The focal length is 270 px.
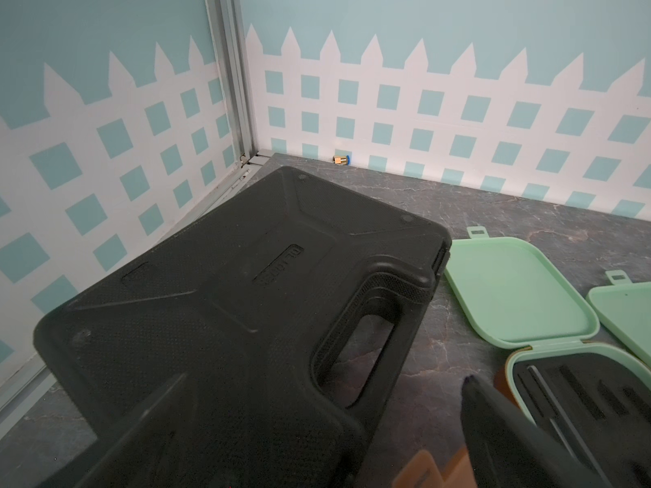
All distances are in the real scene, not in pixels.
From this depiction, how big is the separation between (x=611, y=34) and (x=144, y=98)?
52.1 centimetres

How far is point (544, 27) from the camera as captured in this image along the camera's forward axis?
30.2 centimetres

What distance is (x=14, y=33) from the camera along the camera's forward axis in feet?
0.647

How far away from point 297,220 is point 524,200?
13.80 inches

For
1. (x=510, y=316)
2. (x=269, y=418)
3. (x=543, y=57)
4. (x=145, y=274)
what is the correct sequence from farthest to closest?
(x=543, y=57) > (x=510, y=316) > (x=145, y=274) > (x=269, y=418)

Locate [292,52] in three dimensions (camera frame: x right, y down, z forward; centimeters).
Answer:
(-4.8, -26.1, 39.1)

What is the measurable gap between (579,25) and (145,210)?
0.538 metres

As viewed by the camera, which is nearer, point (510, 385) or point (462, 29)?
point (510, 385)

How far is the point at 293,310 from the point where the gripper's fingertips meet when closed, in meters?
0.068

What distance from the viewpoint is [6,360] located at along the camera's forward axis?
0.234 m

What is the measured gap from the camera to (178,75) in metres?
0.343

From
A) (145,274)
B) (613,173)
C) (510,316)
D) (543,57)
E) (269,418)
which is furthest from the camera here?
(613,173)

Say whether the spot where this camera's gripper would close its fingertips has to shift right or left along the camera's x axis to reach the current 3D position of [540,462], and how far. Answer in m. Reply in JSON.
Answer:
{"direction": "right", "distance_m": 0.049}

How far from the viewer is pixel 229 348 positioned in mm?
143

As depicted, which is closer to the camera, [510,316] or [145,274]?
[145,274]

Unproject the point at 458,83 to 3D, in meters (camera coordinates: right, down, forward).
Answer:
(0.174, -0.197, 0.354)

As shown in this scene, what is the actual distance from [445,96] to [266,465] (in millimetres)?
416

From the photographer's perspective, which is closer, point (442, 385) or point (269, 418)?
point (269, 418)

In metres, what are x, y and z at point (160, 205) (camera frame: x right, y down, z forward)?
(-0.218, -0.048, 0.357)

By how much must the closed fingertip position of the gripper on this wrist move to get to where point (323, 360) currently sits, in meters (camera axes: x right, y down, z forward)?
(-0.001, 0.014, 0.059)

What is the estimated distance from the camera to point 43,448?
16.6cm

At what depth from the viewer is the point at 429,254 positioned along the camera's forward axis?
195 mm

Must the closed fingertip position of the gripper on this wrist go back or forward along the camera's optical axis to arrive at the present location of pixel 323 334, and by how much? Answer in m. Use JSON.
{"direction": "forward", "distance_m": 0.056}

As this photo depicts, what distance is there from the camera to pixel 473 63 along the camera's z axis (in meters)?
0.338

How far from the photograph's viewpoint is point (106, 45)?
0.258m

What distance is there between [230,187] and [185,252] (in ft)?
0.912

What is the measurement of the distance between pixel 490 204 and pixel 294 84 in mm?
331
